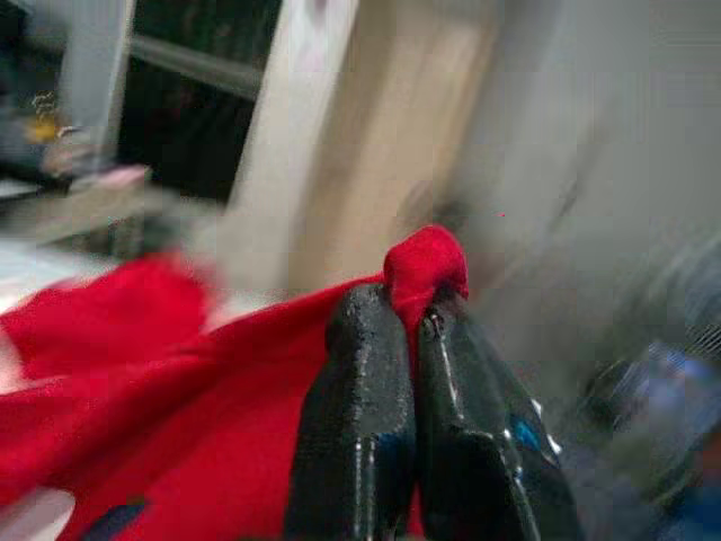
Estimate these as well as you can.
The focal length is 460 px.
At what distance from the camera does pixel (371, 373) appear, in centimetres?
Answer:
The camera is 6.4 cm from pixel (371, 373).
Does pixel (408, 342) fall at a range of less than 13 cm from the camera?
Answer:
yes
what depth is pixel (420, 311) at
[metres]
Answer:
Looks like 0.079 m.
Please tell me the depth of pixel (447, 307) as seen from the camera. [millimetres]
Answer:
About 79 mm.
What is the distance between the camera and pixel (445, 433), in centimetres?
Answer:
5.9 cm, roughly.
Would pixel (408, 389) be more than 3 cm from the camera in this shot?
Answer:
yes
